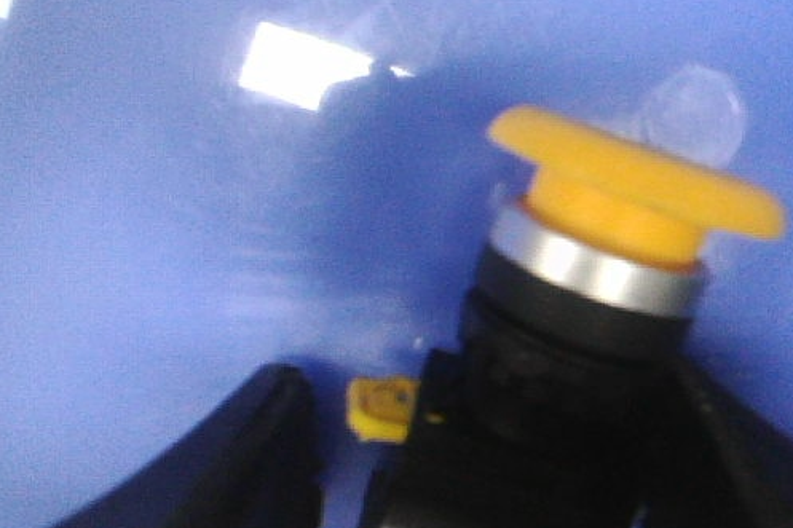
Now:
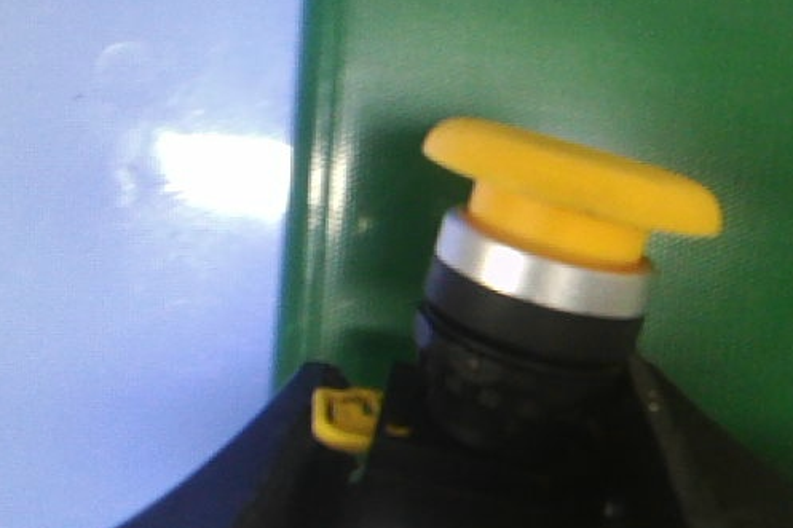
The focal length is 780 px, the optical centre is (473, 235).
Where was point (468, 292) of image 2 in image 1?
moved
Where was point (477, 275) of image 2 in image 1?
moved
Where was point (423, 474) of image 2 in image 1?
moved
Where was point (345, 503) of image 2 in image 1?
on the gripper
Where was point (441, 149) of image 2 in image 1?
moved
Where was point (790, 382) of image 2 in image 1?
out of view
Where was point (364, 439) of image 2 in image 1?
moved
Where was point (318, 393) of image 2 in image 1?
on the gripper
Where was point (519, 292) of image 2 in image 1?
moved
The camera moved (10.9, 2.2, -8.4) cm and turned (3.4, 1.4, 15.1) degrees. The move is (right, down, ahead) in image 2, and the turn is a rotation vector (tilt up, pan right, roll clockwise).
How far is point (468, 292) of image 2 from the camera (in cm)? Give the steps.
In image 1: it moved, so can't triangulate
Estimated depth ~ 10.2 cm
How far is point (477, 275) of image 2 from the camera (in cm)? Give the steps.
In image 1: it moved, so can't triangulate
Estimated depth ~ 10.1 cm
